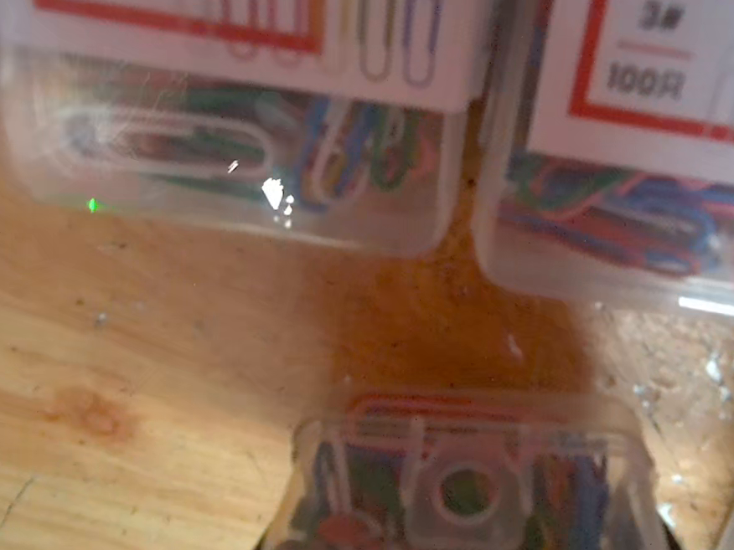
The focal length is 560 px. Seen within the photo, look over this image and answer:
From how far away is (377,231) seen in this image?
0.230ft

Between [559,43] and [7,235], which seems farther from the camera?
[7,235]

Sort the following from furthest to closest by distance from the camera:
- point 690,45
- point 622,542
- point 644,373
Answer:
point 644,373
point 622,542
point 690,45

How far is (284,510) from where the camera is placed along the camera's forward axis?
80mm

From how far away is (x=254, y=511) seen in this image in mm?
128

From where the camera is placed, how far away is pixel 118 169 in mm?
72

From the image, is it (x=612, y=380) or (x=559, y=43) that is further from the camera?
(x=612, y=380)

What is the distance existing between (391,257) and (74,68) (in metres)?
0.049

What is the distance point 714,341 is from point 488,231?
51 mm

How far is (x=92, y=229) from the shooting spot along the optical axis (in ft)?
0.333

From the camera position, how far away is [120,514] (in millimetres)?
134

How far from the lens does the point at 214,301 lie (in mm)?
105

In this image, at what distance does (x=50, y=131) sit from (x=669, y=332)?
0.303 ft

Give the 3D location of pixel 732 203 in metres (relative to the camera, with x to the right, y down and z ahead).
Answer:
(0.042, -0.008, 0.058)

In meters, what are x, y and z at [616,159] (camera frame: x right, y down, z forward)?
(0.027, -0.012, 0.056)

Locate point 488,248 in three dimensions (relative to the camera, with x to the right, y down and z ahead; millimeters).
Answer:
(16, -3, 69)

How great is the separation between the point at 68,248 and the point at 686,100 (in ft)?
0.319

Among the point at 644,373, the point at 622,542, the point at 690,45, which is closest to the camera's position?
the point at 690,45

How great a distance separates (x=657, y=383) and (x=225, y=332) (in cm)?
7.7

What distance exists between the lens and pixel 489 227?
6.7cm

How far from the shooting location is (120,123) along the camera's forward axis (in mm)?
68

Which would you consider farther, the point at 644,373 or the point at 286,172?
the point at 644,373

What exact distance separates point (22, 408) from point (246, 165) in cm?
8.3
